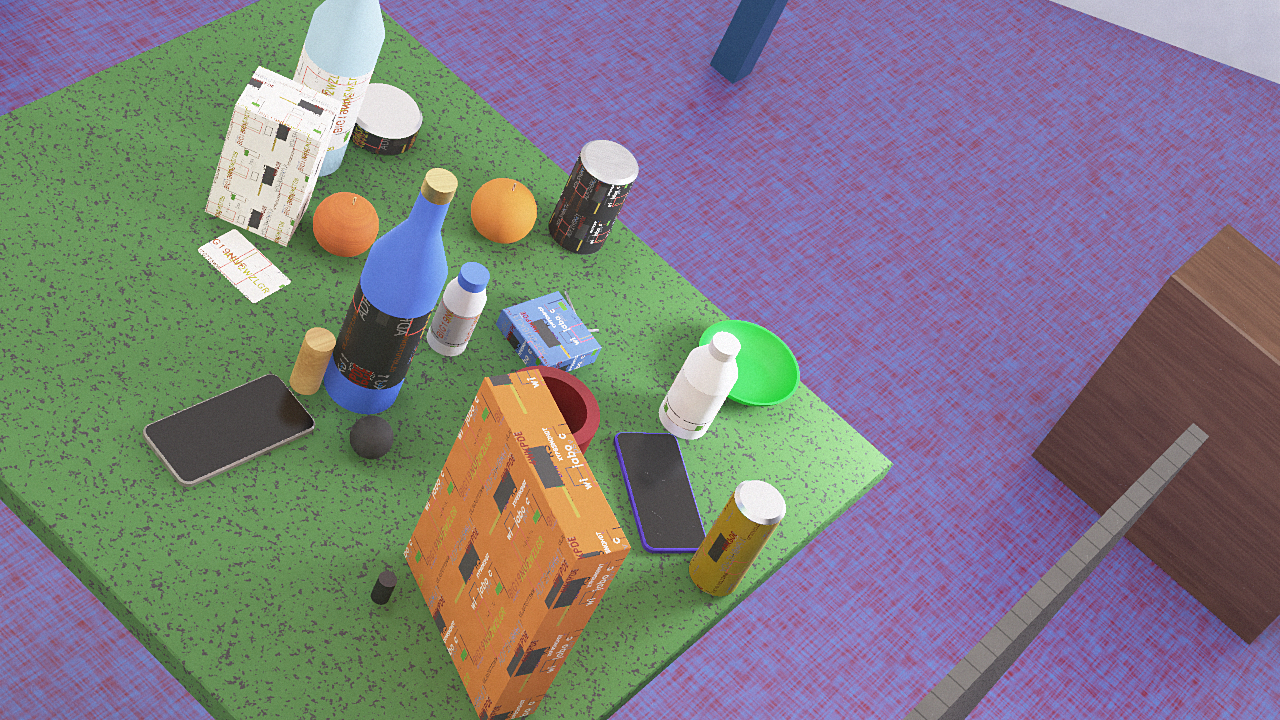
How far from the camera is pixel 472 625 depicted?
1.991 meters

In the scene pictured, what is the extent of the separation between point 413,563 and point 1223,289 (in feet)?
6.170

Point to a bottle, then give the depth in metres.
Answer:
(701, 387), 2.253 metres

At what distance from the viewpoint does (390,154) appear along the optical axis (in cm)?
242.4

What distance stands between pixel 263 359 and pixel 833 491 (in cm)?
61.4

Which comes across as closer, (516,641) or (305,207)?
(516,641)

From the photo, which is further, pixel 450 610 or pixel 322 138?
pixel 322 138

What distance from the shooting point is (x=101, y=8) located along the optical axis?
3.786m

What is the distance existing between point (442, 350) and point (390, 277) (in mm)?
230

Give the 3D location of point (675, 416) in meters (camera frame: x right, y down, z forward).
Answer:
(0.037, 0.059, 2.295)

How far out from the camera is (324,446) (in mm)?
2145

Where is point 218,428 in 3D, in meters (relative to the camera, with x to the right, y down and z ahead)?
(-0.403, 0.065, 2.105)

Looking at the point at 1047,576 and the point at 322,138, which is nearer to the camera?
the point at 1047,576

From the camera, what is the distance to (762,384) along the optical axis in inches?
94.37

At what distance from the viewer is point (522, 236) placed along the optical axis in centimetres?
238.2

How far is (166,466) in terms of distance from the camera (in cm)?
206.2

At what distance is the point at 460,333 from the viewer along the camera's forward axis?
2248 millimetres

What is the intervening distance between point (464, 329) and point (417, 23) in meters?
1.903
